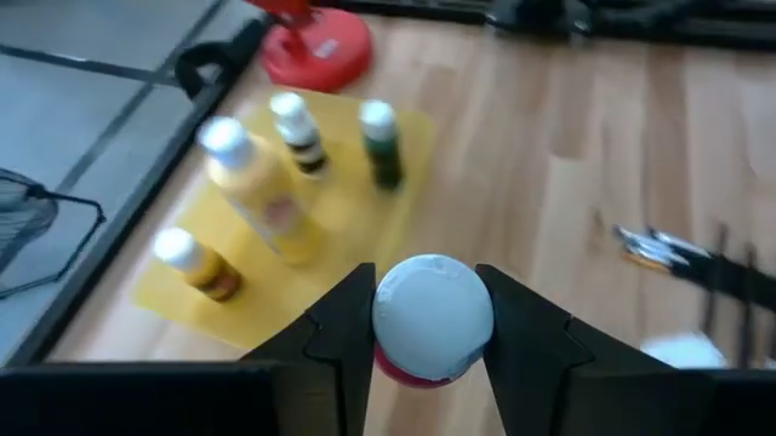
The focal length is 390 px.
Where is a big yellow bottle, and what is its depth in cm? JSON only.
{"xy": [246, 168], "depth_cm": 26.6}
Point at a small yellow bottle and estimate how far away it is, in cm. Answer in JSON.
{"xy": [209, 273], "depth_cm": 31.3}
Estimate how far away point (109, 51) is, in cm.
210.5
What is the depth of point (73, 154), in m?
1.744
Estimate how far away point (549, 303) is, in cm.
8.0
